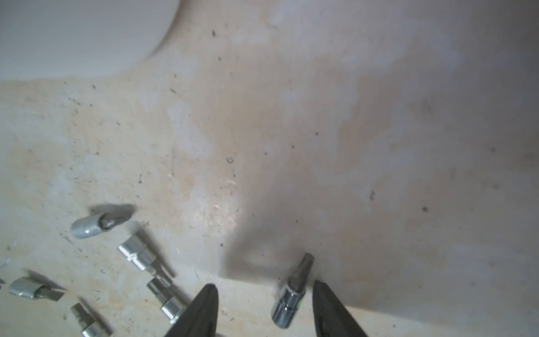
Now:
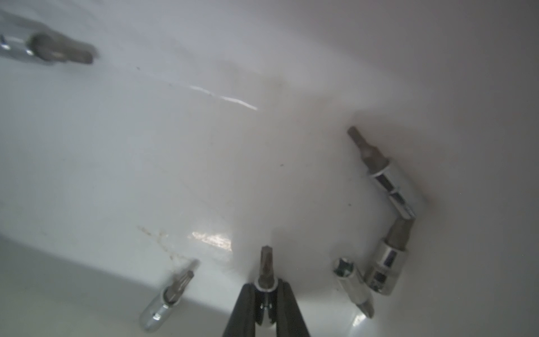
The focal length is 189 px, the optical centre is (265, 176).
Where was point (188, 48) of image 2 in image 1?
out of view
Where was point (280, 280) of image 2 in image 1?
moved
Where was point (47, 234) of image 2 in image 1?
out of view
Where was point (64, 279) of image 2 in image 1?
out of view
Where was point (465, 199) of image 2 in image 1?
out of view
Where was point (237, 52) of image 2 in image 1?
out of view
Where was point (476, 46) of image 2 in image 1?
out of view
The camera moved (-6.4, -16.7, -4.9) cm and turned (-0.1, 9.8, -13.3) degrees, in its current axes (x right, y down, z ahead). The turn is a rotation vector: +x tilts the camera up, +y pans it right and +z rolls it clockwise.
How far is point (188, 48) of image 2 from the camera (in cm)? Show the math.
Same point in image 1: out of view, so can't triangulate
Depth ≈ 7.2 cm
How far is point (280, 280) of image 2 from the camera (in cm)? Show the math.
Same point in image 1: it moved, so can't triangulate
Depth ≈ 9.1 cm
